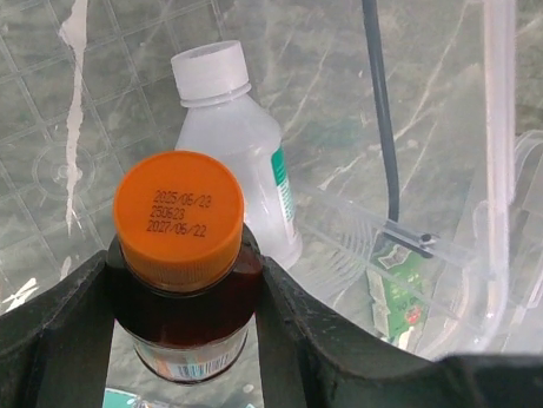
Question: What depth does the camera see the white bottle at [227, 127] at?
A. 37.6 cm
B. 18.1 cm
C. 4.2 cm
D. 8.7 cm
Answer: B

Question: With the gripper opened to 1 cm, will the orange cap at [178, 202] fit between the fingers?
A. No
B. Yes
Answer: A

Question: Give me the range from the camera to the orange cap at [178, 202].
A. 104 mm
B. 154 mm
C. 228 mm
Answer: A

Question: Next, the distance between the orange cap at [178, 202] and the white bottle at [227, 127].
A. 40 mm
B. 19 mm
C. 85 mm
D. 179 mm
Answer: C

